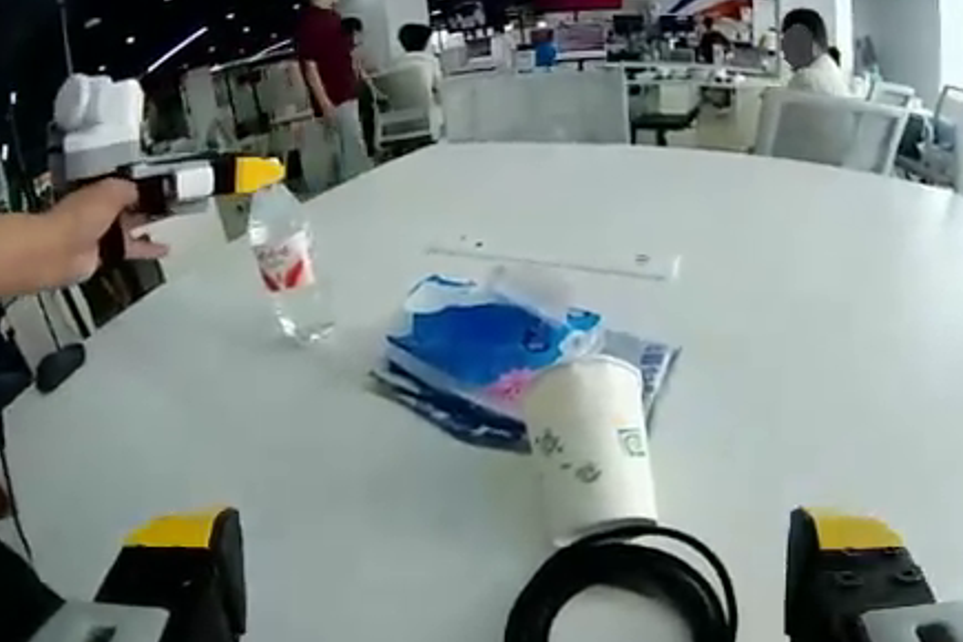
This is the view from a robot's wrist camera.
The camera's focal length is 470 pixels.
open gripper how much for the paper cup?
[A] 3.0 cm
[B] 10.0 cm
[C] 5.5 cm
[D] 1.7 cm
C

